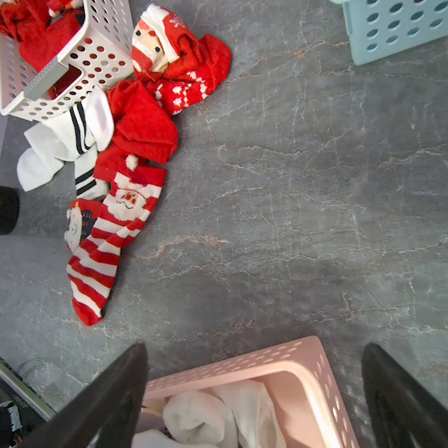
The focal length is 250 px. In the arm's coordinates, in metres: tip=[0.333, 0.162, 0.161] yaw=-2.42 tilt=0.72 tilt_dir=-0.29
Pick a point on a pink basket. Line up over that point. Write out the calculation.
Pink basket: pixel (291, 366)
Where the gripper would land: (321, 298)
Gap right in the image ≈ -0.005 m
Gap up in the image ≈ -0.027 m
Image right, in the arm's axes = (cos(yaw), sin(yaw)) = (cos(-2.42), sin(-2.42)) = (-0.751, -0.661)
Image up, in the arm's axes = (-sin(yaw), cos(yaw)) = (0.661, -0.751)
Move = gap right × image right + gap up × image up = -0.005 × (-0.751, -0.661) + (-0.027) × (0.661, -0.751) = (-0.014, 0.024) m
Goal = tip + move = (0.333, 0.162) + (-0.014, 0.024) = (0.319, 0.186) m
Length of the move = √((-0.014)² + 0.024²) = 0.028 m
Lined up already (within 0.02 m)? 0.028 ≥ 0.02, so no
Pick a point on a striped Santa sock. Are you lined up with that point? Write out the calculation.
Striped Santa sock: pixel (136, 181)
Where the gripper would land: (321, 298)
Gap right in the image ≈ -0.228 m
Gap up in the image ≈ 0.122 m
Image right, in the arm's axes = (cos(yaw), sin(yaw)) = (cos(-2.42), sin(-2.42)) = (-0.751, -0.661)
Image up, in the arm's axes = (-sin(yaw), cos(yaw)) = (0.661, -0.751)
Move = gap right × image right + gap up × image up = -0.228 × (-0.751, -0.661) + 0.122 × (0.661, -0.751) = (0.252, 0.059) m
Goal = tip + move = (0.333, 0.162) + (0.252, 0.059) = (0.585, 0.221) m
Length of the move = √(0.252² + 0.059²) = 0.259 m
Lined up (within 0.02 m)? 0.259 ≥ 0.02, so no
